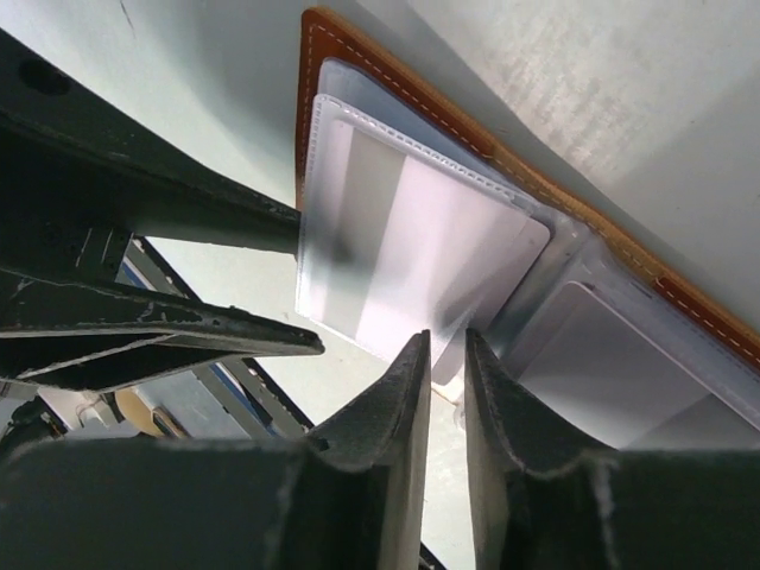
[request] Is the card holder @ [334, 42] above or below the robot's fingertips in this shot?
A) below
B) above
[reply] B
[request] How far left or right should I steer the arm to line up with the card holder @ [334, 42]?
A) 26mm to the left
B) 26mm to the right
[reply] A
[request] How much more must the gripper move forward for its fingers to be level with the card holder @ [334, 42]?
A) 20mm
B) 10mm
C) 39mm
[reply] C
